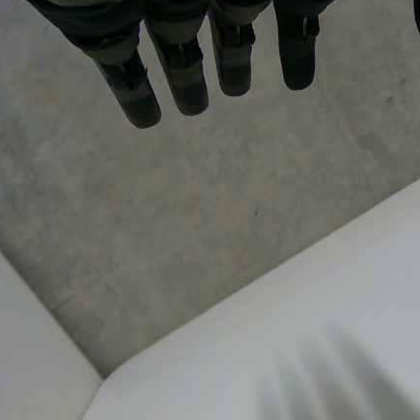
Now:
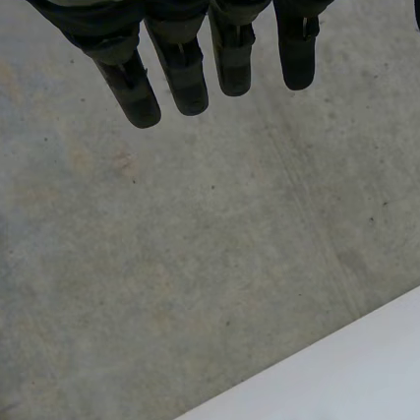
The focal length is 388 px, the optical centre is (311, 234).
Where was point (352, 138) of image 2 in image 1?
[365, 10]
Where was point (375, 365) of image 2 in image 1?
[406, 232]
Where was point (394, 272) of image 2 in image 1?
[415, 153]
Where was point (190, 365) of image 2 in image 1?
[224, 255]
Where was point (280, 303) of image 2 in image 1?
[305, 190]
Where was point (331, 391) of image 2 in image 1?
[366, 258]
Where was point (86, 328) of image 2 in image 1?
[120, 225]
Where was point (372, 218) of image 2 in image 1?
[390, 99]
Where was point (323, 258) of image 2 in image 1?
[343, 142]
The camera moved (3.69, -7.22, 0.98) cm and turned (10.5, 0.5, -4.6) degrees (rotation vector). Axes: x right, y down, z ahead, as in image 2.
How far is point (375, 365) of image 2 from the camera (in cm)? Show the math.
In image 1: (406, 232)
Lens distortion: small
Corrected for the turn = (406, 232) rotated by (-10.5, -0.5, 4.6) degrees = (401, 311)
Shift in y = 311 - 365 = -54 px
Pixels from centre = 311 - 234 = 77 px
Depth = (focal length · move down - pixels from centre · move ahead) / shift = (388 · (-7.22) - 77 · 0.98) / (-54) = (-2801.36 - 75.46) / (-54) = -2876.82 / (-54) = 53.3 cm
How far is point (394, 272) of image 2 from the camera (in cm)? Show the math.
In image 1: (415, 153)
Lens distortion: small
Corrected for the turn = (415, 153) rotated by (-10.5, -0.5, 4.6) degrees = (413, 233)
Shift in y = 233 - 272 = -39 px
Pixels from centre = 233 - 234 = -1 px
Depth = (focal length · move down - pixels from centre · move ahead) / shift = (388 · (-7.22) - (-1) · 0.98) / (-39) = (-2801.36 - (-0.98)) / (-39) = -2800.38 / (-39) = 71.8 cm
